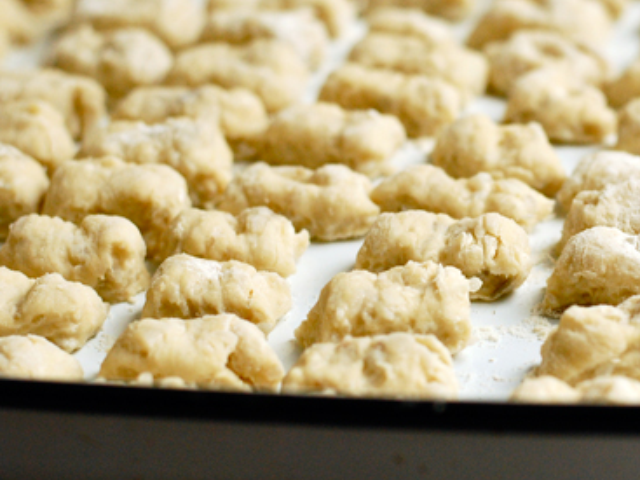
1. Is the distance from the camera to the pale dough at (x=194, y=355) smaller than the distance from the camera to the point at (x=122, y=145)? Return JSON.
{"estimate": true}
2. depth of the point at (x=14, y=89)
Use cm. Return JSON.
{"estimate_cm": 38.1}
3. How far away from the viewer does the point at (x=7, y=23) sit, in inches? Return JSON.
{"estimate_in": 16.6}
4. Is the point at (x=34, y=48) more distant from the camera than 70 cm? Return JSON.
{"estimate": false}
